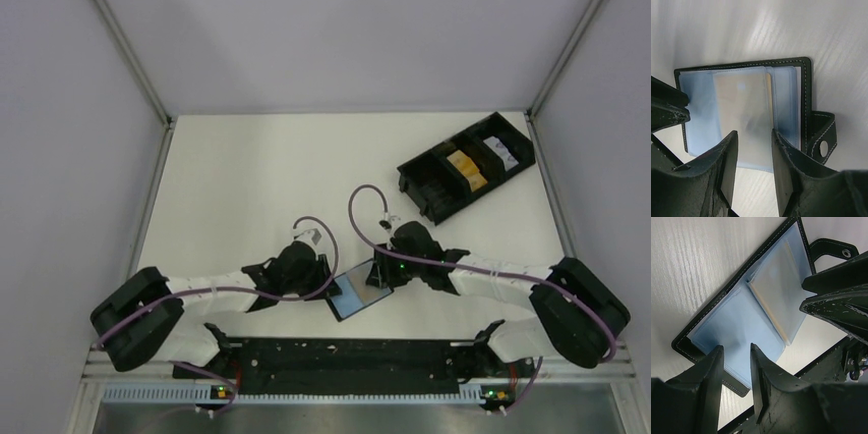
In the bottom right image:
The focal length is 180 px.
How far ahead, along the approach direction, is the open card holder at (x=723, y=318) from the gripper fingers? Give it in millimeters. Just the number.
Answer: 14
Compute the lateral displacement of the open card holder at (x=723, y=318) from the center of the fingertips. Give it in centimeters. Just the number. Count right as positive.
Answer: -1.0
